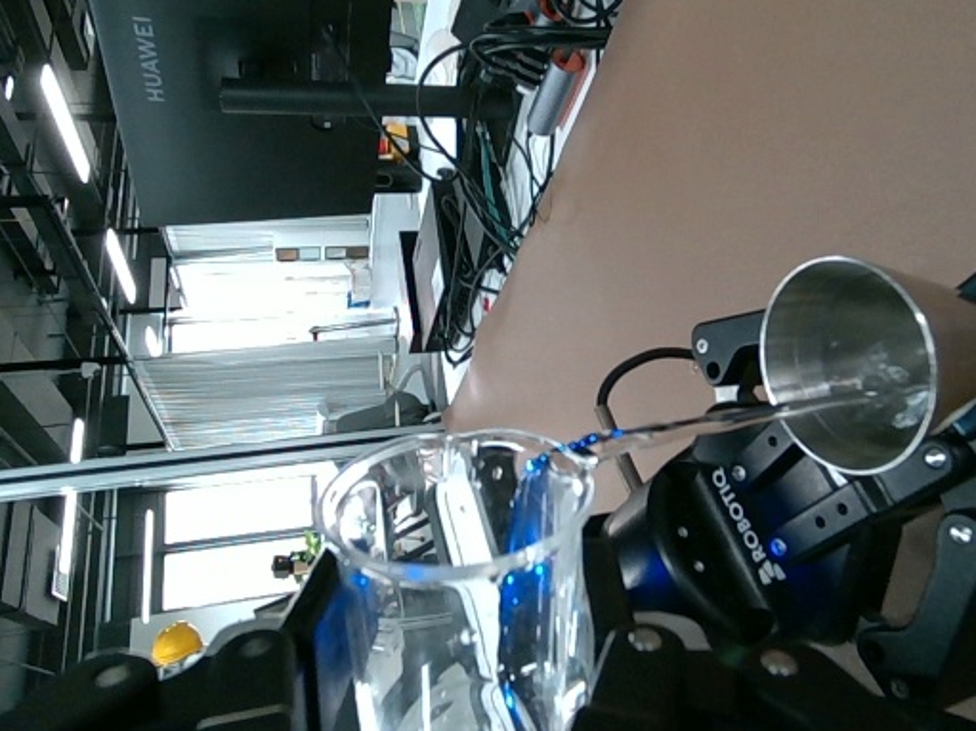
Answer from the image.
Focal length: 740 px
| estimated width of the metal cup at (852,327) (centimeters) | 4.5 |
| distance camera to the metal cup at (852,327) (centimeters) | 17.0 |
